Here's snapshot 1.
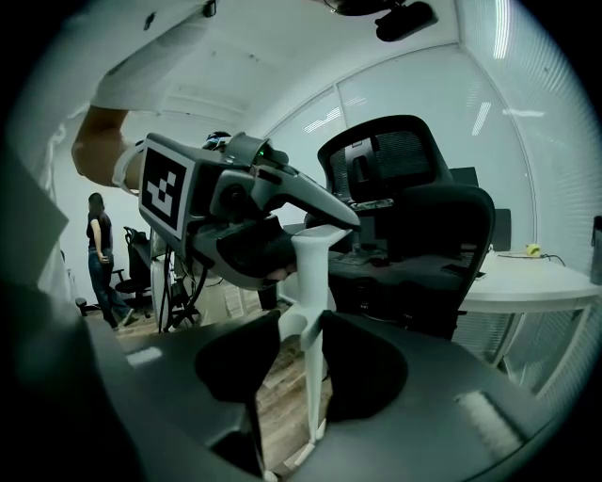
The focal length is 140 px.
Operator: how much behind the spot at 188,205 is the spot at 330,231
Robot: 39 mm
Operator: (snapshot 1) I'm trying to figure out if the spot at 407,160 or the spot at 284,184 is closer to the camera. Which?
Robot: the spot at 284,184
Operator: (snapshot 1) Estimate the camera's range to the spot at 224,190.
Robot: 95 mm
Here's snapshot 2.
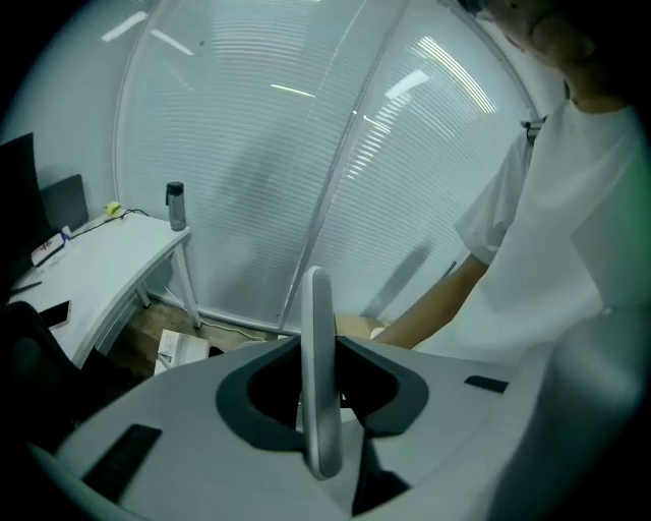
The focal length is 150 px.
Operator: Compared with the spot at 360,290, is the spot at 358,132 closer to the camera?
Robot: yes
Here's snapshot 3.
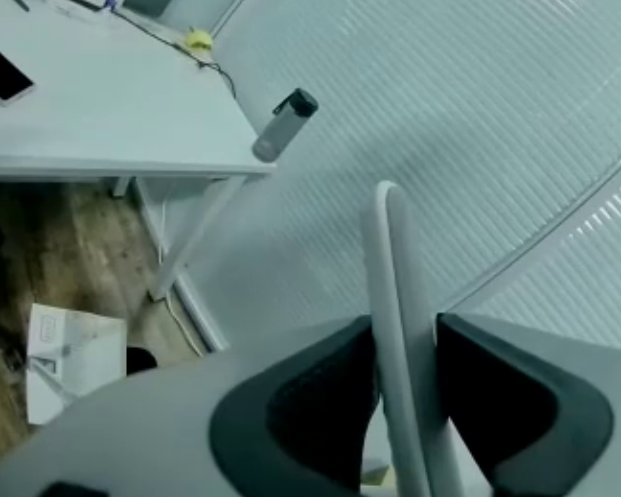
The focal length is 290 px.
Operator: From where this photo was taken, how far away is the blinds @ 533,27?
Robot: 375 mm
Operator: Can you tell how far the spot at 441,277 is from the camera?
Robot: 643 mm
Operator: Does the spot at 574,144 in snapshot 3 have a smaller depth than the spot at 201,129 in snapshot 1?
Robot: yes
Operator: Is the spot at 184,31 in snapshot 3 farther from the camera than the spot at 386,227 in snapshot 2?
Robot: yes
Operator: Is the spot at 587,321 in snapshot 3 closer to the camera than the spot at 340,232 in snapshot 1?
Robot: no
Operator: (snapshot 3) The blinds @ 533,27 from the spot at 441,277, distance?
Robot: 633 mm
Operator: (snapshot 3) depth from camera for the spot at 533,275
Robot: 519 mm
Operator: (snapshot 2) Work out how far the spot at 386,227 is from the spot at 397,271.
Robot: 311 mm
